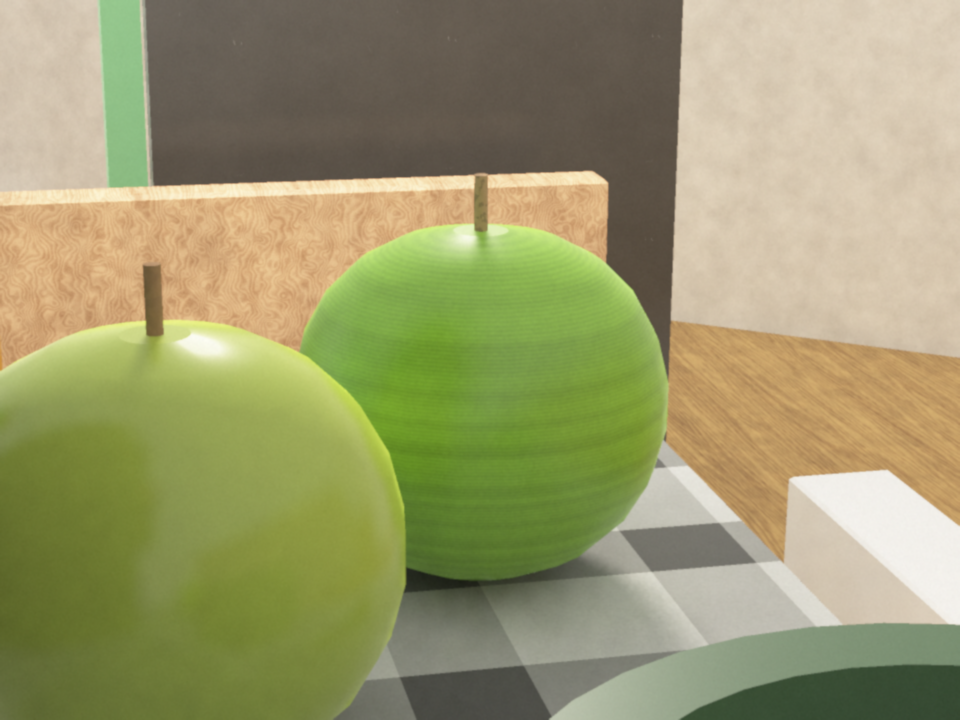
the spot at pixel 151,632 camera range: 0.227 m
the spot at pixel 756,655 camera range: 0.194 m
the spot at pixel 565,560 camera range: 0.322 m
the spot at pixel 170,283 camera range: 1.539 m
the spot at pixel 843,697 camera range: 0.192 m
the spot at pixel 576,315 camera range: 0.306 m
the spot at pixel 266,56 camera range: 1.653 m
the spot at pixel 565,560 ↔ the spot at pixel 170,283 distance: 1.253 m
